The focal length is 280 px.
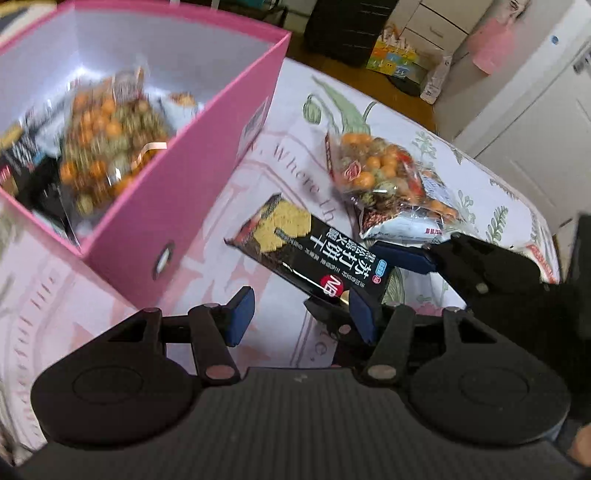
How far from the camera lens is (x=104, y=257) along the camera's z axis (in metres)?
0.08

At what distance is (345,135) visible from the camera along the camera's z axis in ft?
0.84

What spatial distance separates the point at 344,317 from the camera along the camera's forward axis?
0.538 feet

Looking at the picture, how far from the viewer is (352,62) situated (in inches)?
50.21

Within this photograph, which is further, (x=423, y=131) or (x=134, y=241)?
(x=423, y=131)

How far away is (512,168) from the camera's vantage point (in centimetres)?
103.8

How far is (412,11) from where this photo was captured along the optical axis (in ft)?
3.55

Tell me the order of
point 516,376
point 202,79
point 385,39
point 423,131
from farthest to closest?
point 385,39, point 423,131, point 202,79, point 516,376

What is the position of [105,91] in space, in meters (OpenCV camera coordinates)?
(-0.161, -0.114, 0.166)

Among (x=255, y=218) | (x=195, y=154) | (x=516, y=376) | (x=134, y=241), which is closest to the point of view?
(x=516, y=376)

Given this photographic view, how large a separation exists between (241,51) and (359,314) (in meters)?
0.22

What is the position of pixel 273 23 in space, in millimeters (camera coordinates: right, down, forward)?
(-156, -1213, 1298)

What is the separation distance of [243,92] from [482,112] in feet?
3.94

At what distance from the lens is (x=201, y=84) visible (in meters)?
0.23

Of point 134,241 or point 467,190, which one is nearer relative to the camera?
point 134,241

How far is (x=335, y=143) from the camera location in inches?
11.03

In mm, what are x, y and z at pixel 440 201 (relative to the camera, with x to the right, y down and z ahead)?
(137, -27, 244)

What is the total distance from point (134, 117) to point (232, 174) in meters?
0.10

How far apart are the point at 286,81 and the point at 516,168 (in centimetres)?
129.9

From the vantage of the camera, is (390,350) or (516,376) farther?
(390,350)

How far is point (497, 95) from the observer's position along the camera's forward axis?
2.704 ft

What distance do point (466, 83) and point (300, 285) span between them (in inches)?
57.28

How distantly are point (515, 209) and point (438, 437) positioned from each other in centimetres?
47.9
